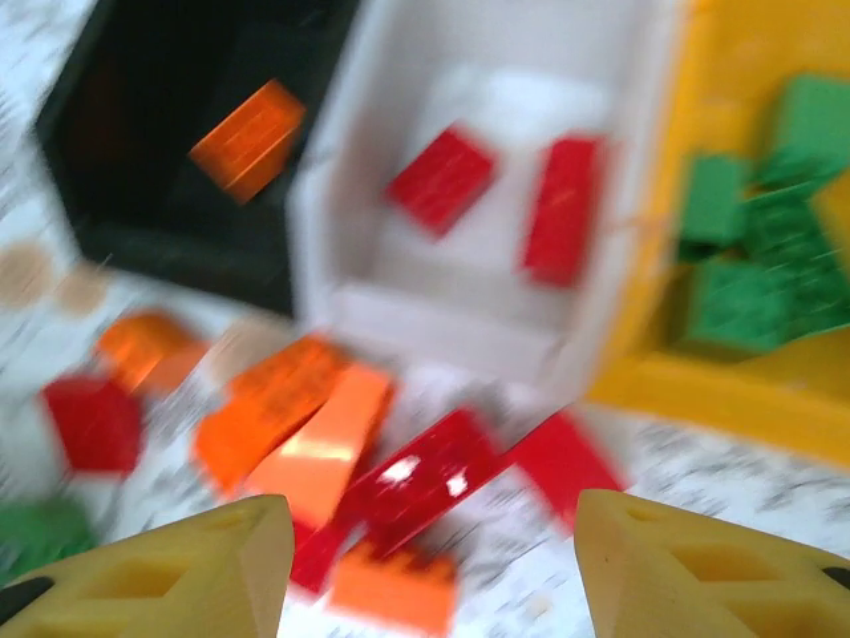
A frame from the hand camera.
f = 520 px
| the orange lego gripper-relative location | left: 9 centimeters, up: 4 centimeters, forward: 20 centimeters |
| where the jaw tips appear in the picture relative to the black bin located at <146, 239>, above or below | below |
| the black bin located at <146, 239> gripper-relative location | left: 13 centimeters, up: 1 centimeter, forward: 16 centimeters |
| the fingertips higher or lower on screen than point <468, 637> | higher |
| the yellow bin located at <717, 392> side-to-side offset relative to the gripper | right: 11 centimeters |
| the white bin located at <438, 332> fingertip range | 12 centimeters |
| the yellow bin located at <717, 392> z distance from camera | 19 centimeters |
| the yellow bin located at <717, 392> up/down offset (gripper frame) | down: 3 centimeters |
